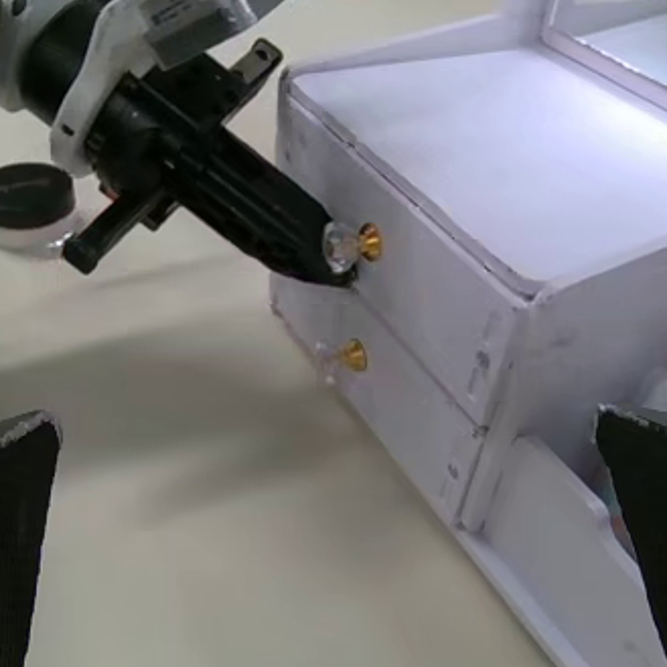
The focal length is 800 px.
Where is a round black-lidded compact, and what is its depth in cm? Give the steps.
Pixel: (23, 207)
Edge pixels: (28, 257), (38, 164)
Size in pixels = √((38 - 28)² + (257 - 164)²) = 94 px
Actual size ≈ 5.3 cm
Distance = focal length × actual size / size in pixels = 800 × 5.3 / 94 = 45.1 cm
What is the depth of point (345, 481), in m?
0.319
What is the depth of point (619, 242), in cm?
23.8
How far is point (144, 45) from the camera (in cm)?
24.9
